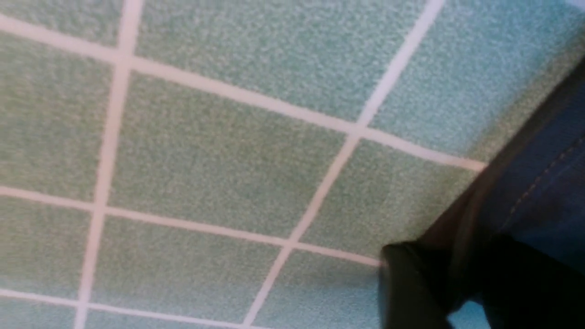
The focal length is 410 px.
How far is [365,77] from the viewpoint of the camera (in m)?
0.083

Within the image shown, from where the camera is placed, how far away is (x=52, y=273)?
110 millimetres

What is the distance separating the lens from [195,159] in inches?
3.56

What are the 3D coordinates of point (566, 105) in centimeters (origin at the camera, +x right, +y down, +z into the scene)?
(5.8, -1.4, 8.9)

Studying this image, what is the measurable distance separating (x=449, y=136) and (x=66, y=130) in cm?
8.2

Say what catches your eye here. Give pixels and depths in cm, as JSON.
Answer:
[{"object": "stitched hem", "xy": [539, 183], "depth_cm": 9.8}]

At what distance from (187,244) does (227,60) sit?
0.053 m

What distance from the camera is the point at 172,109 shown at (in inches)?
3.24

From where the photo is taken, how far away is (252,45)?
76 mm

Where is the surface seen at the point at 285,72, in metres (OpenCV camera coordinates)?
(-0.002, -0.019, 0.080)

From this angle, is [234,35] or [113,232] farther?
[113,232]

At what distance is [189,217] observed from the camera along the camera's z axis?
0.102 metres

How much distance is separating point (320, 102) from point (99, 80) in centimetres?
4.2

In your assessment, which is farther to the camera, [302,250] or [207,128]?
[302,250]

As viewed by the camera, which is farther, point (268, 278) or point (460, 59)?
point (268, 278)

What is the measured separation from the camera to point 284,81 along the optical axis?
0.266ft

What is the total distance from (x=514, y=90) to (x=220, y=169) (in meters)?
0.066

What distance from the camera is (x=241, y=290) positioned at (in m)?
0.124
